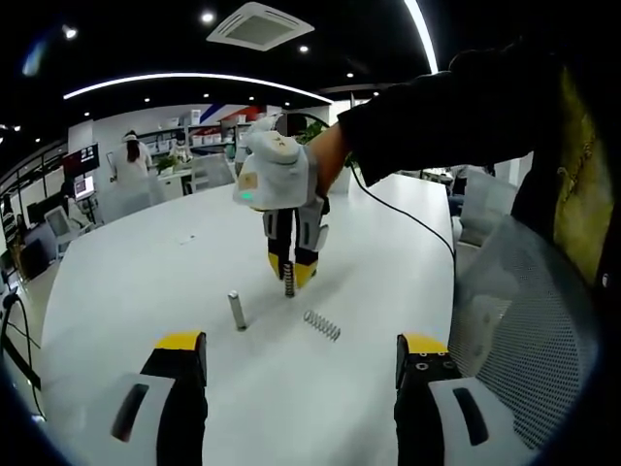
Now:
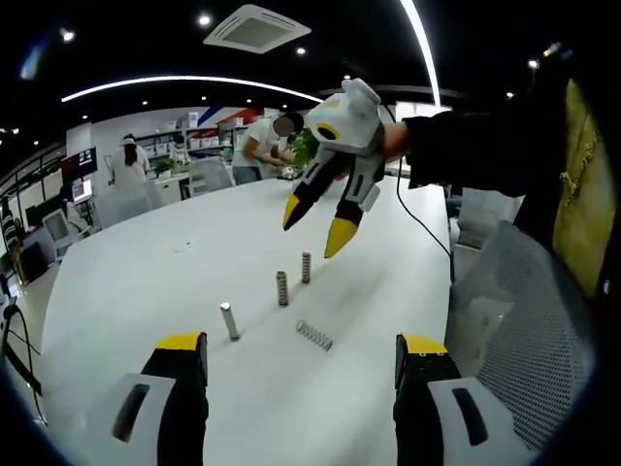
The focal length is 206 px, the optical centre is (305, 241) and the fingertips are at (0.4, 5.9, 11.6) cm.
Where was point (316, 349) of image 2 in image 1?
[324, 339]
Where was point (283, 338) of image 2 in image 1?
[290, 328]
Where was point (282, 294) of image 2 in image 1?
[289, 285]
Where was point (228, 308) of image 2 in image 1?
[236, 296]
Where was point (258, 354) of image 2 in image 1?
[265, 345]
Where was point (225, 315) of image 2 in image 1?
[232, 303]
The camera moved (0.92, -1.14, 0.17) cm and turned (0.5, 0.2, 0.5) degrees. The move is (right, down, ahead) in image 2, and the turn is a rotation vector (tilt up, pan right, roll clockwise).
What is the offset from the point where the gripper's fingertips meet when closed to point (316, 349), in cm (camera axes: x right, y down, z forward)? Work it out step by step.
Match in image 1: (324, 339)
Lens distortion: small
Without the rotation = (324, 339) rotated by (-0.5, -0.2, -0.5) degrees = (324, 341)
Disparity in x = 324 - 316 = 8 px, too small to triangulate
Depth ≈ 22.9 cm
Right of the camera ≈ 1.4 cm
Down from the camera ≈ 13.2 cm
Offset = (right, down, depth) - fingertips = (1.4, 13.2, 22.9) - (0.4, 5.9, 11.6) = (1.0, 7.3, 11.3) cm
Between the fingers? no
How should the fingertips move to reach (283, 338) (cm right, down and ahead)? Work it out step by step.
Match in image 1: (290, 328)
Lens distortion: small
Without the rotation = (290, 328) rotated by (-0.5, -0.2, -0.5) degrees = (290, 330)
Disparity in y = 330 - 338 = -8 px, too small to triangulate
Depth ≈ 24.5 cm
Right of the camera ≈ -2.8 cm
Down from the camera ≈ 12.5 cm
Offset = (right, down, depth) - fingertips = (-2.8, 12.5, 24.5) - (0.4, 5.9, 11.6) = (-3.2, 6.6, 12.9) cm
Between the fingers? no
